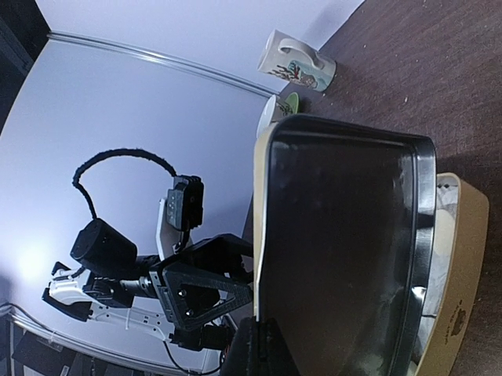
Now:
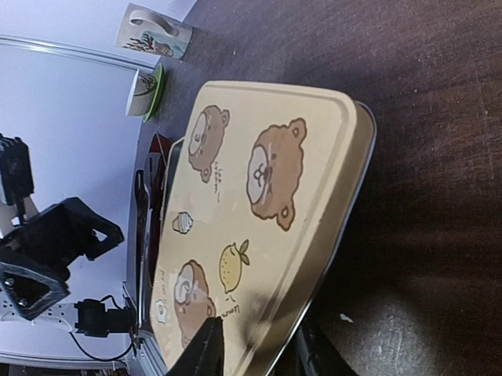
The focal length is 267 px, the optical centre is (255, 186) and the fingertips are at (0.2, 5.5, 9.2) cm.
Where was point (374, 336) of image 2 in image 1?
out of view
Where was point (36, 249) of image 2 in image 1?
[207, 268]
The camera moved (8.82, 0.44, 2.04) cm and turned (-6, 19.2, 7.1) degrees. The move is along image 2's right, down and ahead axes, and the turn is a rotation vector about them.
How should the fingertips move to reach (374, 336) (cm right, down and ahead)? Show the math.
Match in image 1: out of view, so can't triangulate
Estimated depth ≈ 10.3 cm
Right of the camera ≈ 5.6 cm
Down from the camera ≈ 7.1 cm
Offset = (right, down, depth) − fingertips = (5.6, 7.1, 10.3) − (0.2, 5.5, 9.2) = (5.4, 1.6, 1.1) cm
Between the fingers? no
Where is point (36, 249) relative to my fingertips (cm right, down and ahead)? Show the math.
Match in image 1: (207, 268)
Lens distortion: too large to triangulate
Estimated depth ≈ 18.0 cm
Right of the camera ≈ -19.8 cm
Down from the camera ≈ 5.7 cm
Offset = (right, down, depth) − fingertips = (-19.8, 5.7, 18.0) − (0.2, 5.5, 9.2) = (-20.0, 0.2, 8.8) cm
Between the fingers? no
